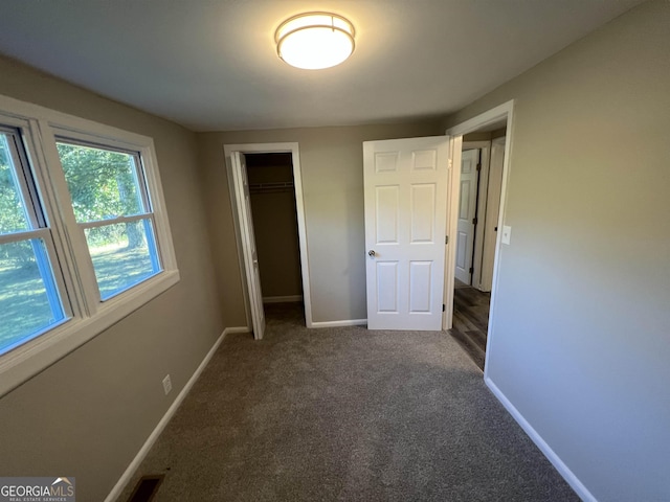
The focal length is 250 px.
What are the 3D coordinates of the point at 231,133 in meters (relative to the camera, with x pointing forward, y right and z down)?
(2.54, -1.04, -1.19)

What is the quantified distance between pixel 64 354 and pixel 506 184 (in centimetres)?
260

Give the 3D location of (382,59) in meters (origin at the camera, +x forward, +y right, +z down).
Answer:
(1.23, 0.23, -0.94)

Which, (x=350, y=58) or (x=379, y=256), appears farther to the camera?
(x=379, y=256)

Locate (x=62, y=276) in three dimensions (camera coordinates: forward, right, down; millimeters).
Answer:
(1228, -1332, 125)

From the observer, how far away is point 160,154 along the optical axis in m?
2.00

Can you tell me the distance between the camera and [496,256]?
179 centimetres

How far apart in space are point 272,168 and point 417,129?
196cm

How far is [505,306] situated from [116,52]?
2.55 m

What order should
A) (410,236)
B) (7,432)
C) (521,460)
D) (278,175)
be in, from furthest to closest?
(278,175) > (410,236) > (521,460) > (7,432)

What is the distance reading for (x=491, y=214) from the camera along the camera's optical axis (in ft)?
11.6

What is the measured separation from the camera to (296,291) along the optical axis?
3.92 meters

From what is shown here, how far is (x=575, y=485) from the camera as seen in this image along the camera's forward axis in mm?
1296

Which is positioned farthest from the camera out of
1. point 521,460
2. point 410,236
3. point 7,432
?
point 410,236

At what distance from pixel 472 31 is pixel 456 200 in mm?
1679

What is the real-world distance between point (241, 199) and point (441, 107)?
1974 millimetres

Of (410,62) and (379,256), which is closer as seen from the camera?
(410,62)

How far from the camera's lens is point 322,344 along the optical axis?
8.82 ft

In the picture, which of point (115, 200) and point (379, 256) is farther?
point (379, 256)

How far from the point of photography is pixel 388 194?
8.27 feet

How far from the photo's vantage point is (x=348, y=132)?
2.59m

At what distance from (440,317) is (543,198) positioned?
1.69m

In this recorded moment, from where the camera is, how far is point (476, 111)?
1950 millimetres
